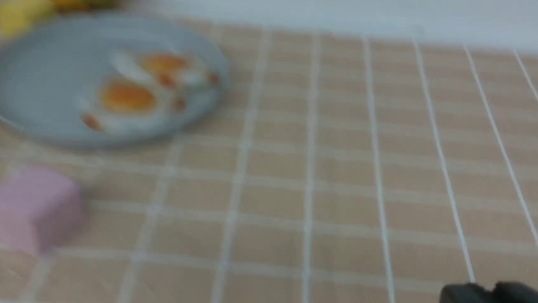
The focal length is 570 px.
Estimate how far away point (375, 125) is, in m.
0.443
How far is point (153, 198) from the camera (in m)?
0.361
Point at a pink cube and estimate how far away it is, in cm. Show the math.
Location: (34, 204)
Opposite edges: (14, 176), (59, 243)
Span in pixels = √((59 − 14)² + (243 − 176)²) = 81 px
True span ≈ 4.5 cm
Depth = focal length × true span / span in pixels = 570 × 4.5 / 81 = 31.7 cm
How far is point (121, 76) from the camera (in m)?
0.457
